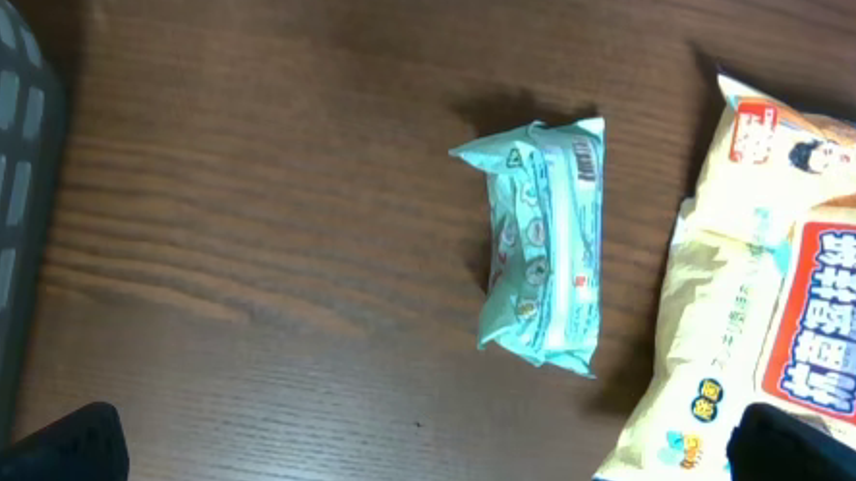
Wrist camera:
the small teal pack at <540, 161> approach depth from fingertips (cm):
19.3
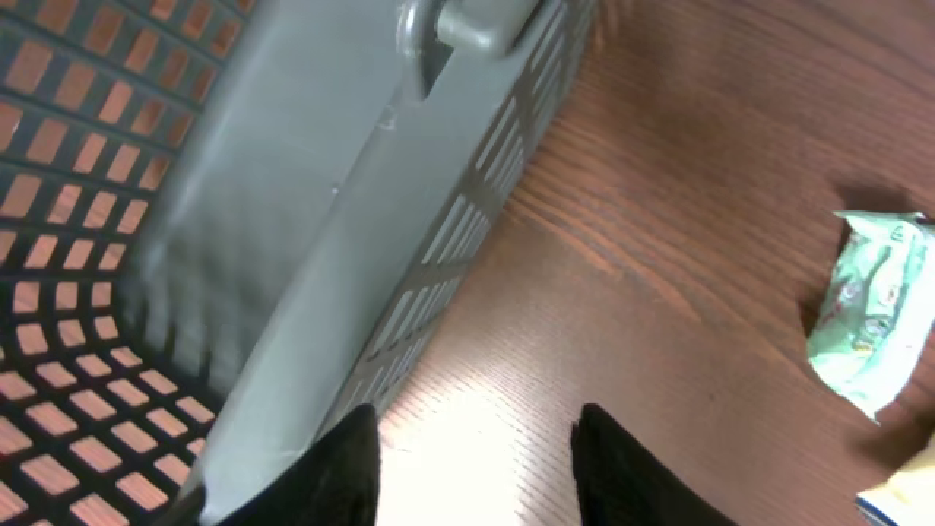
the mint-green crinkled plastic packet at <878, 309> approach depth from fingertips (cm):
15.8
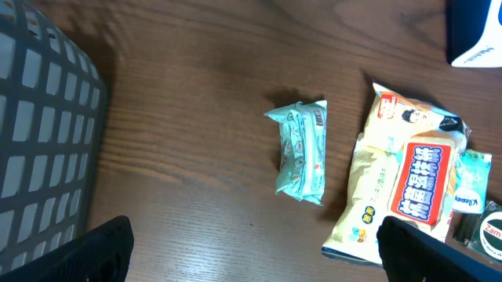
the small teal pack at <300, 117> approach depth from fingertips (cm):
19.3
